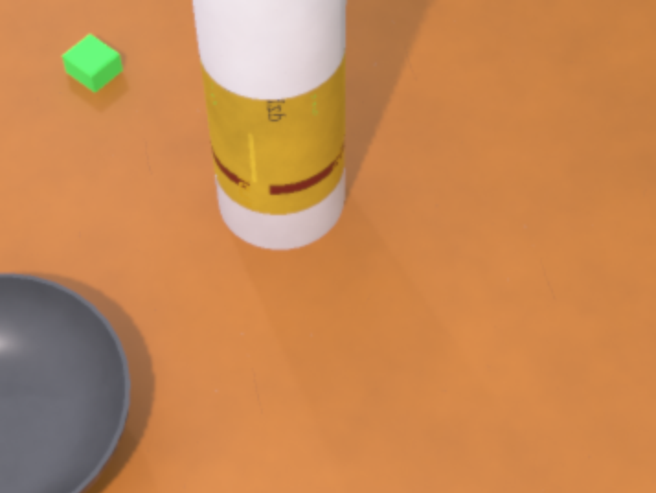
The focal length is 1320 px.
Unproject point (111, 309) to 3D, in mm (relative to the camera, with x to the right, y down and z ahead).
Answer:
(-145, 42, 875)

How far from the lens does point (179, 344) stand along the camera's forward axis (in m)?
0.860

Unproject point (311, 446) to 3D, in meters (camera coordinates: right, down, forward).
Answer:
(-0.010, 0.124, 0.818)

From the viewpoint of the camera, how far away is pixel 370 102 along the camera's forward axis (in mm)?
975

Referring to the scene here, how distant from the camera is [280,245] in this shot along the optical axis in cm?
89.8

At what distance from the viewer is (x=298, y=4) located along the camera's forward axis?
71.6 cm

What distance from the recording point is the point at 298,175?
838 millimetres

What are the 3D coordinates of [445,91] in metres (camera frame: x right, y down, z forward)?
(0.085, -0.113, 0.980)

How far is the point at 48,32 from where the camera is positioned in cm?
101.7

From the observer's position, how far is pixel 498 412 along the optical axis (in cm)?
83.1

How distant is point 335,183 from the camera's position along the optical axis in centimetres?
87.6

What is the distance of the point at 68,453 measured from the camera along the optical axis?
2.658 ft
